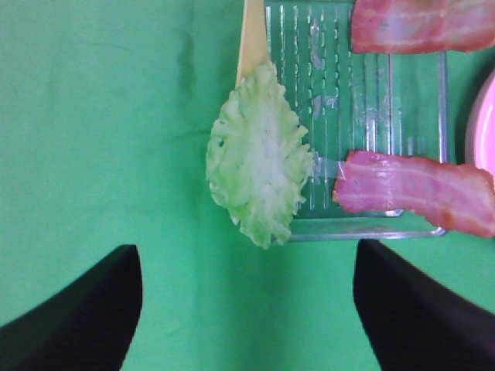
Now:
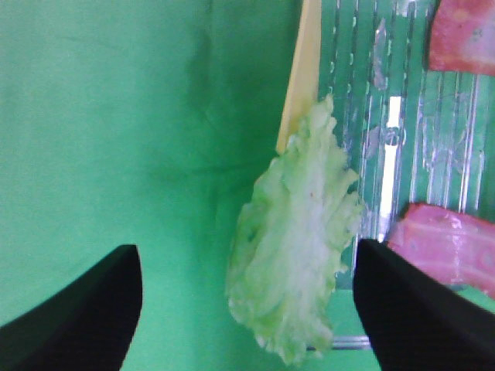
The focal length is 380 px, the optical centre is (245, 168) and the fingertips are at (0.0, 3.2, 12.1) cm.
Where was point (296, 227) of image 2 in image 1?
[255, 148]
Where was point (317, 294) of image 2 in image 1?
[279, 208]
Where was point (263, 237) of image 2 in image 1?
[230, 147]
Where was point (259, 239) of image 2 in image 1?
[227, 147]
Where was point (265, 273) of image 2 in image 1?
[234, 174]
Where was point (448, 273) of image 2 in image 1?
[385, 202]
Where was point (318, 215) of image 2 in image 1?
[274, 149]
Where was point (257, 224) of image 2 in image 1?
[225, 135]
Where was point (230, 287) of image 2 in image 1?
[209, 175]
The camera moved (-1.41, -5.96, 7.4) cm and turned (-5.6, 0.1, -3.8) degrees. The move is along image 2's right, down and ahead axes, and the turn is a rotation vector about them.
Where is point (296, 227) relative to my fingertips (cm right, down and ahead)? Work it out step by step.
In image 1: (255, 148)
Lens distortion: small
Corrected for the turn = (255, 148) rotated by (5.6, -0.1, 3.8) degrees = (257, 111)
Shift in y = 111 - 227 = -116 px
Pixels from centre = 111 - 168 = -57 px
Depth = (focal length * move down - pixels from centre * move ahead) / shift = (380 * (-5.96) - (-57) * 7.4) / (-116) = (-2264.8 - (-421.8)) / (-116) = -1843 / (-116) = 15.9 cm
Right of the camera = (x - centre x) * depth / focal length = (296 - 245) * 15.9 / 380 = 2.1 cm
Down from the camera = (y - centre y) * depth / focal length = (227 - 168) * 15.9 / 380 = 2.5 cm
Offset = (right, down, depth) - fingertips = (2.1, 2.5, 15.9) - (0.0, 3.2, 12.1) = (2.1, -0.7, 3.8) cm
If I closed now, would that point be between the fingertips? no
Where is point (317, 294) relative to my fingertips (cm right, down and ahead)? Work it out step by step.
In image 1: (279, 208)
Lens distortion: small
Corrected for the turn = (279, 208) rotated by (5.6, -0.1, 3.8) degrees = (277, 173)
Shift in y = 173 - 294 = -121 px
Pixels from centre = 173 - 168 = 5 px
Depth = (focal length * move down - pixels from centre * move ahead) / shift = (380 * (-5.96) - 5 * 7.4) / (-121) = (-2264.8 - 37) / (-121) = -2301.8 / (-121) = 19.0 cm
Right of the camera = (x - centre x) * depth / focal length = (317 - 245) * 19.0 / 380 = 3.6 cm
Down from the camera = (y - centre y) * depth / focal length = (294 - 168) * 19.0 / 380 = 6.3 cm
Offset = (right, down, depth) - fingertips = (3.6, 6.3, 19.0) - (0.0, 3.2, 12.1) = (3.6, 3.1, 6.9) cm
If I closed now, would that point be between the fingertips? no
